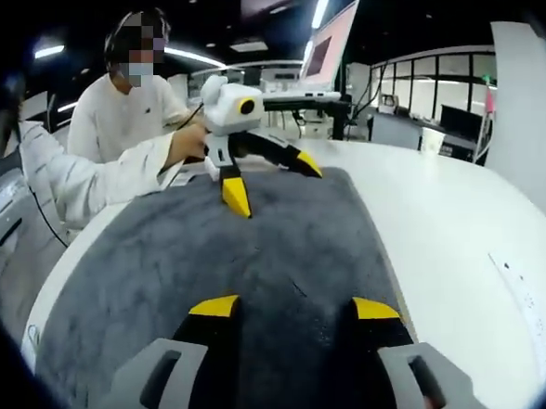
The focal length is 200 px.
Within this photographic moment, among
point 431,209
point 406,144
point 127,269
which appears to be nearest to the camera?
point 127,269

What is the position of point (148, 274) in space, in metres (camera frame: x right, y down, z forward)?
(-0.108, 0.058, 0.136)

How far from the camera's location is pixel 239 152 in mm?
312

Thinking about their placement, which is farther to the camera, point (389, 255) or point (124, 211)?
point (124, 211)

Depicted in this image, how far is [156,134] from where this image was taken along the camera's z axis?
0.71m

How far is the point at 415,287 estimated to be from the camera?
11.4 centimetres

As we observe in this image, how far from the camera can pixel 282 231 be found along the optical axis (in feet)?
0.59

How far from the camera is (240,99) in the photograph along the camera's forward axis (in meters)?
0.22

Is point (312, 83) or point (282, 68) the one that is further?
point (282, 68)

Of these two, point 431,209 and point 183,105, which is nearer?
point 431,209

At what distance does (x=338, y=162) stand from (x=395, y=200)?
147 mm

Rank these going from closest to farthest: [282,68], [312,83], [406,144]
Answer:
1. [312,83]
2. [406,144]
3. [282,68]

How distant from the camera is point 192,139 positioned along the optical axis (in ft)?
0.97

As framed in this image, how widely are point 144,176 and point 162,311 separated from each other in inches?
9.54

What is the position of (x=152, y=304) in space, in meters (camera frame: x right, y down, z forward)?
(-0.091, 0.072, 0.112)

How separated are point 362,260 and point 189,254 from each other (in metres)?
0.15

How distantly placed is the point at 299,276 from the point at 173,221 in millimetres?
151

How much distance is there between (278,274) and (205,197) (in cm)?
15.1

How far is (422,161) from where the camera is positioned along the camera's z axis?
38.9 cm

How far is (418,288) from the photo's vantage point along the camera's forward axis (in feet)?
0.37

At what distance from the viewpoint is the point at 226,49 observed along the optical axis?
426.5 cm

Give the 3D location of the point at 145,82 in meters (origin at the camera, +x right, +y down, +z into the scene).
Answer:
(-0.541, -0.508, 0.569)

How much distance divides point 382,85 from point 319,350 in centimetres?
701.1
